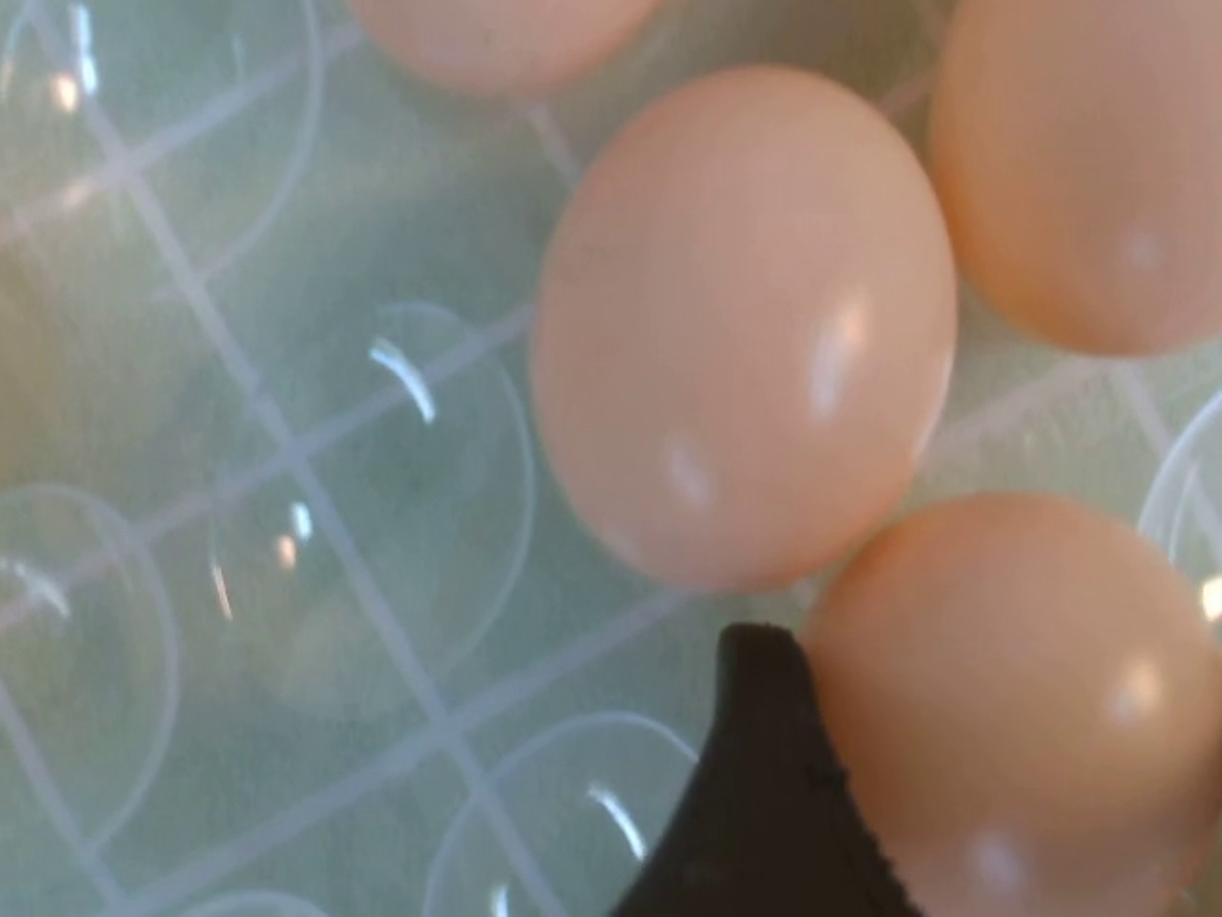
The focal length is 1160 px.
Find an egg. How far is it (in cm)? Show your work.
Pixel: (745, 339)
Edges: (705, 588), (785, 69)
Span in pixels = sqrt((785 - 705)**2 + (588 - 69)**2) = 525 px
True span ~ 5.1 cm
Distance from the camera = focal length * true span / span in pixels = 1160 * 5.1 / 525 = 11.3 cm
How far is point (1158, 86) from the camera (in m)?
0.105
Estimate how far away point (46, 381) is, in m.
0.147
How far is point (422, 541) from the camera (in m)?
0.146
